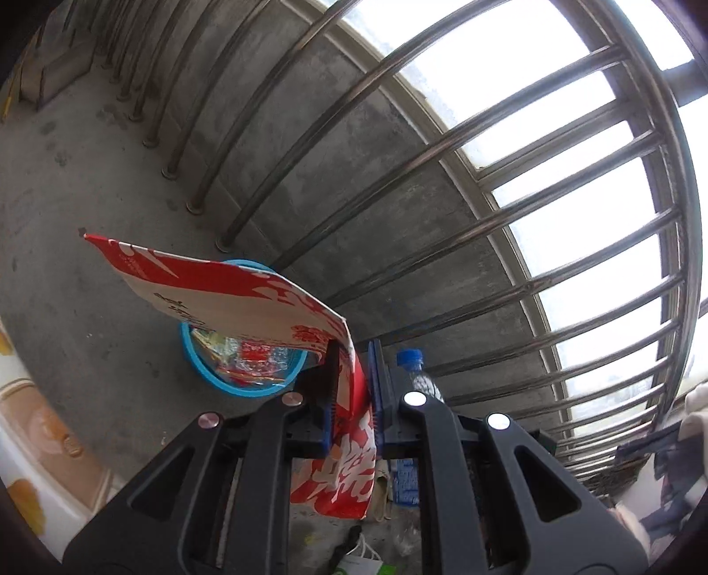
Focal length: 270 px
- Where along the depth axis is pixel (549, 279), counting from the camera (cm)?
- about 40.9 cm
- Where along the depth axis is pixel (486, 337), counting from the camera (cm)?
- about 66.9 cm
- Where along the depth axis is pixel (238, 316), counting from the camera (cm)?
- about 11.0 cm
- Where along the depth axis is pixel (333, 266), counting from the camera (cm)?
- about 75.7 cm
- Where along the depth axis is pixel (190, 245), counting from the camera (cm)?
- about 62.3 cm
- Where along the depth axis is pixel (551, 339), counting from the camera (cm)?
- about 47.1 cm
